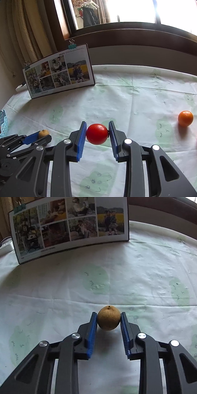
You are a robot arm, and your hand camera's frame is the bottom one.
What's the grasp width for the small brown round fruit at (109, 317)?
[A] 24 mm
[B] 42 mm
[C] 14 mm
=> [A] 24 mm
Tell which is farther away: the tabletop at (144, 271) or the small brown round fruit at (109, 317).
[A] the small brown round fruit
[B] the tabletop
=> [B] the tabletop
